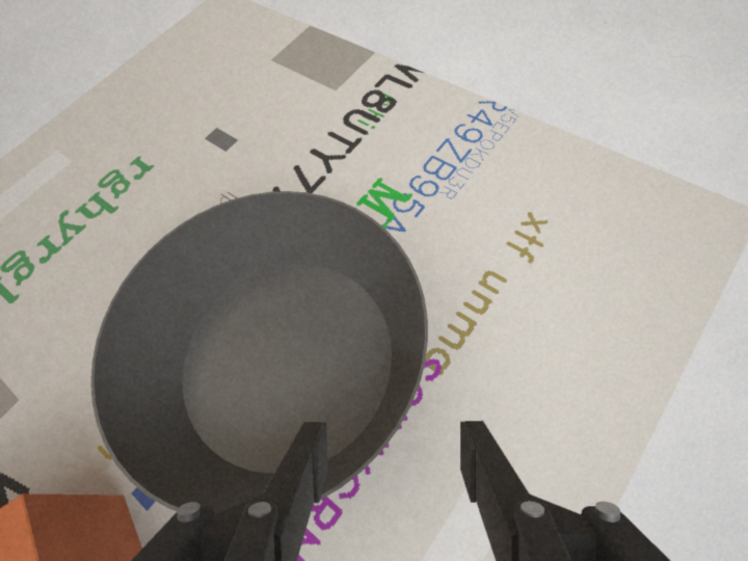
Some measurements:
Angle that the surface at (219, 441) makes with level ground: 0 deg
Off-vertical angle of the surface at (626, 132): 90 deg
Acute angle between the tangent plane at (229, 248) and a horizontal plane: 68 deg
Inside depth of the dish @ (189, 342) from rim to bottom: 1.7 inches
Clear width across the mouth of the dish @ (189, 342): 5.6 inches
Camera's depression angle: 63 deg
